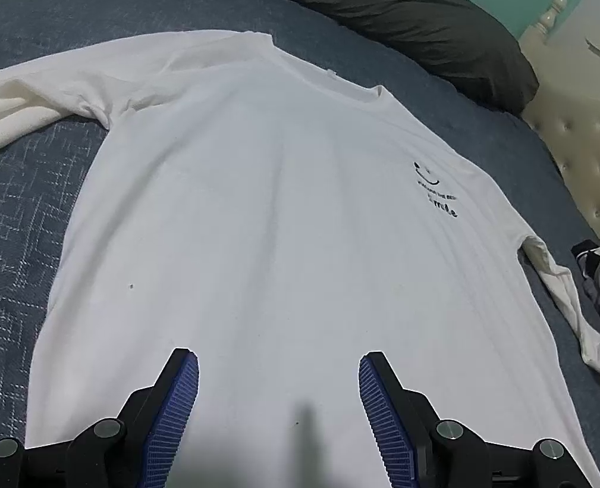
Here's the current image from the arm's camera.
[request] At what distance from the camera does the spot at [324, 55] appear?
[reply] Along the camera's viewing axis, the spot at [324, 55] is 54.5 cm out.
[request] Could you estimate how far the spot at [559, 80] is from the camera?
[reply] Along the camera's viewing axis, the spot at [559, 80] is 92.0 cm out.
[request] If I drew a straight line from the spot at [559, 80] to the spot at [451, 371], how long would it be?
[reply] The distance separating the spot at [559, 80] and the spot at [451, 371] is roughly 121.8 cm.
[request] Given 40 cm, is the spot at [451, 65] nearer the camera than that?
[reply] no
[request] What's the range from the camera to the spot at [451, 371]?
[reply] The camera is separated from the spot at [451, 371] by 23.0 cm.
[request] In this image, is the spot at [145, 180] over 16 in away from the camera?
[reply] no
